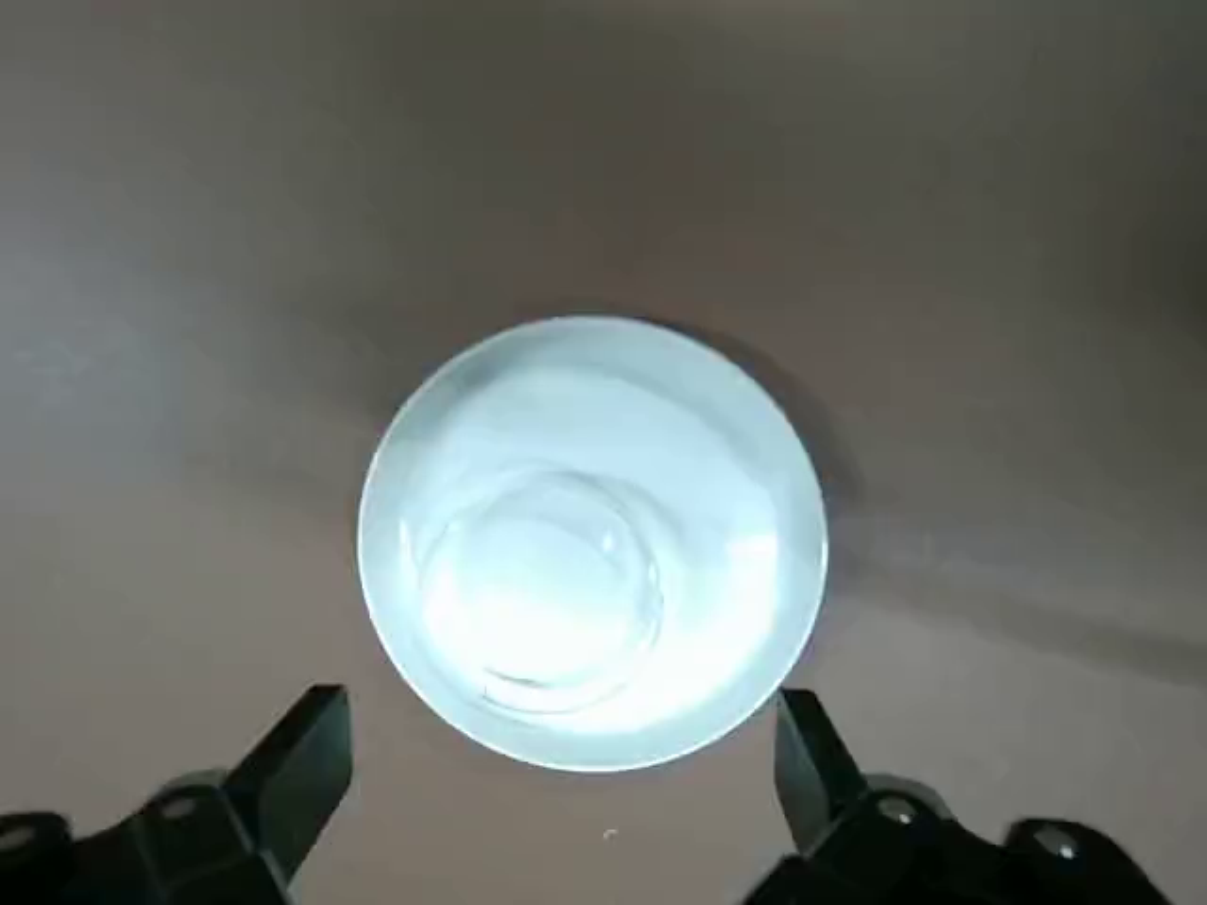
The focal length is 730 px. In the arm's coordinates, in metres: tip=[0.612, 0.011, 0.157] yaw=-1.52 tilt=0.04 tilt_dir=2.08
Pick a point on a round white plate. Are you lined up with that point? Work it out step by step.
Round white plate: pixel (593, 538)
Going straight down, the gripper lands at: (606, 530)
Error right in the image: about -0.005 m
Error up in the image: about -0.004 m
Image right, in the arm's axes = (cos(yaw), sin(yaw)) = (cos(-1.52), sin(-1.52)) = (0.051, -0.999)
Image up, in the arm's axes = (-sin(yaw), cos(yaw)) = (0.999, 0.051)
Move = error right * image right + error up * image up = -0.005 * (0.051, -0.999) + (-0.004) * (0.999, 0.051) = (-0.004, 0.005) m
New position = tip + move = (0.612, 0.011) + (-0.004, 0.005) = (0.608, 0.016) m
Length of the move = sqrt((-0.004)^2 + 0.005^2) = 0.006 m
Lined up (within 0.02 m)? 0.006 < 0.02, so yes
